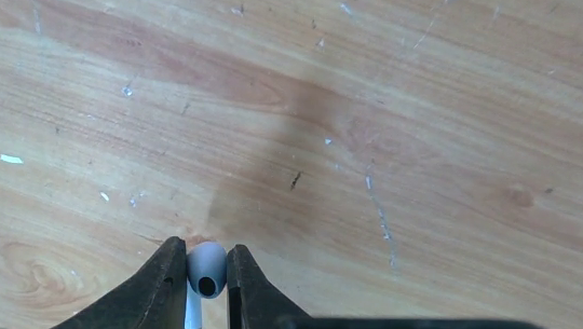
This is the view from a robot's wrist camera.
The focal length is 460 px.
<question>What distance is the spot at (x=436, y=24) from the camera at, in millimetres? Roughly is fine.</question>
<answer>145 mm</answer>
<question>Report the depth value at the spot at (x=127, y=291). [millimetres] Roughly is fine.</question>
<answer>95 mm</answer>
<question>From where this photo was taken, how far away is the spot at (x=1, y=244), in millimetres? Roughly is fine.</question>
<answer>170 mm</answer>
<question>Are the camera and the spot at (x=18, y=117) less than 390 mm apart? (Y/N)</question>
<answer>Y</answer>
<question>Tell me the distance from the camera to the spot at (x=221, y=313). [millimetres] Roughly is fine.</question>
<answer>176 mm</answer>
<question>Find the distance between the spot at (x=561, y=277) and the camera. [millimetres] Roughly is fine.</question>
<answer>167 mm</answer>
